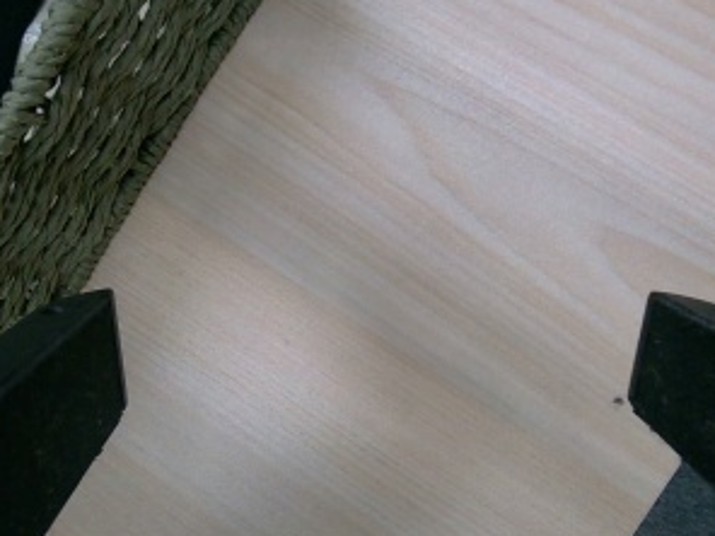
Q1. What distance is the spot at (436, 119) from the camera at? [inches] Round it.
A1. 7 in

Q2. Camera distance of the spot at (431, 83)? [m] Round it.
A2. 0.17 m

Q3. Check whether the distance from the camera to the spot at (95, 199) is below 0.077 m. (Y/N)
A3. N

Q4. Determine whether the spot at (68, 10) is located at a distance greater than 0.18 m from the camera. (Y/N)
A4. N

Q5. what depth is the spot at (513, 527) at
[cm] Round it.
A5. 17 cm

